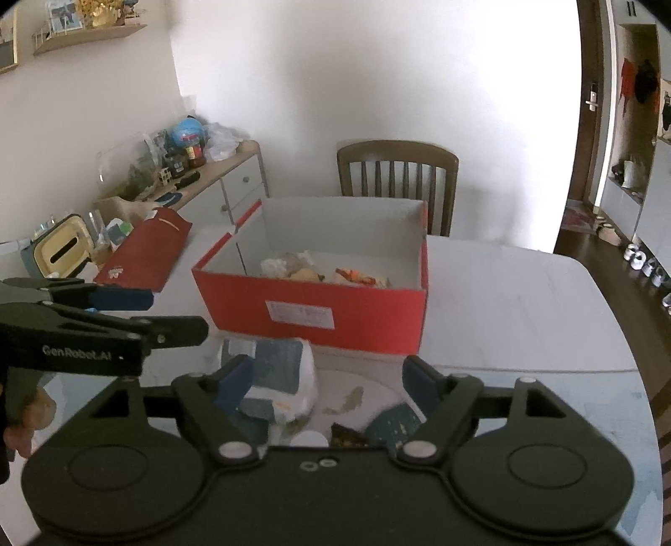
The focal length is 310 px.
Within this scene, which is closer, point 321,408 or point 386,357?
point 321,408

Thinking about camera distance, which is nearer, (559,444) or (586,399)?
(559,444)

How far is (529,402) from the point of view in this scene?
0.07m

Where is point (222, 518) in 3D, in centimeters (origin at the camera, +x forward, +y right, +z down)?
(3.8, -1.7, 3.7)

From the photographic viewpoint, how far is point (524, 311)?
15.49 inches

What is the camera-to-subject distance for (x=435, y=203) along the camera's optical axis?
1.11 meters

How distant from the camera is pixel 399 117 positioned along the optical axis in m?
1.00

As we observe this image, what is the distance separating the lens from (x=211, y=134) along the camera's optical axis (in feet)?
3.67

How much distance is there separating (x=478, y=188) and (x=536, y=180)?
0.25 meters

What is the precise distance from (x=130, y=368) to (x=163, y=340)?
0.04m

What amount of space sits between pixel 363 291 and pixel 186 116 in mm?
1305

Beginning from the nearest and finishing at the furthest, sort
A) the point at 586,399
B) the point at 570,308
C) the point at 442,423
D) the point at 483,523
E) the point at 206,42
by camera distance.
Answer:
the point at 483,523 → the point at 442,423 → the point at 586,399 → the point at 570,308 → the point at 206,42

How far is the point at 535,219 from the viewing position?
3.539ft

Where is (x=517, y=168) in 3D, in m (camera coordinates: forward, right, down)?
(0.977, 0.722, -0.454)

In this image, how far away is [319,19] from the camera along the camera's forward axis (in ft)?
2.66

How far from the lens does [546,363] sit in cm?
31.9

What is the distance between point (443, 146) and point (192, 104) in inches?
42.27

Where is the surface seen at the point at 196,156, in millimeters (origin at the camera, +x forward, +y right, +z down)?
(1092, -528, -524)

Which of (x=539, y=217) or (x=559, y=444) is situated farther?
(x=539, y=217)

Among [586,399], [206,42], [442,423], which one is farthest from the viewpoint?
[206,42]

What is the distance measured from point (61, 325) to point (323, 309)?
267 millimetres

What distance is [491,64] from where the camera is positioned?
76.4 cm
